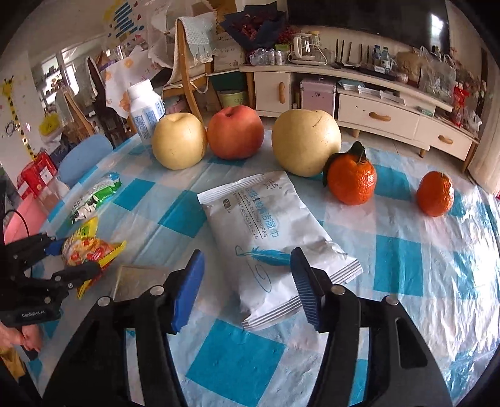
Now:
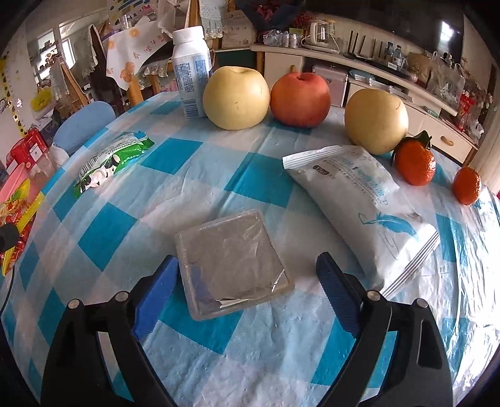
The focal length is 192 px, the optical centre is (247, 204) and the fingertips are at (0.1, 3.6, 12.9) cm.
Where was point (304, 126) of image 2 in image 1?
[237, 158]
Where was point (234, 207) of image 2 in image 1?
[159, 238]
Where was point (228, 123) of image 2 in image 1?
[171, 166]
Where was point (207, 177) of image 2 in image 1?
[149, 214]
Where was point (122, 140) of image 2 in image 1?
[100, 182]
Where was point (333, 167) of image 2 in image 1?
[237, 199]
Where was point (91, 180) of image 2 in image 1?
[79, 214]
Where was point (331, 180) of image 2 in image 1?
[226, 214]
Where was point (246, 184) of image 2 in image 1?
[172, 218]
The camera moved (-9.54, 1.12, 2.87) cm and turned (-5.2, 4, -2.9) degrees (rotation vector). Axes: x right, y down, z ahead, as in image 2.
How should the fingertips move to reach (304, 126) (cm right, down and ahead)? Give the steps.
Match in image 1: (237, 158)
Lens distortion: too large to triangulate
Estimated depth ~ 21.0 cm
Right of the camera ~ 6.9 cm
Down from the camera ~ -9.4 cm
From the fingertips = (right, down, depth) - fingertips = (6.9, -9.4, 21.0) - (0.1, 3.6, 12.9) = (6.8, -13.0, 8.1) cm
Between the fingers? no
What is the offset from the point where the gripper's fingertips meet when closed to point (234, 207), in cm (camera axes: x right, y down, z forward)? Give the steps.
Match in image 1: (159, 238)
Lens distortion: too large to triangulate
Estimated depth ~ 15.0 cm
Right of the camera = (x - centre x) * depth / focal length = (234 - 247) * 15.0 / 192 = -1.0 cm
Down from the camera = (y - centre y) * depth / focal length = (207 - 204) * 15.0 / 192 = 0.2 cm
From the fingertips = (right, down, depth) - fingertips = (-1.0, 0.2, 15.0) - (0.1, 3.6, 12.9) = (-1.1, -3.4, 2.1) cm
Between the fingers? no
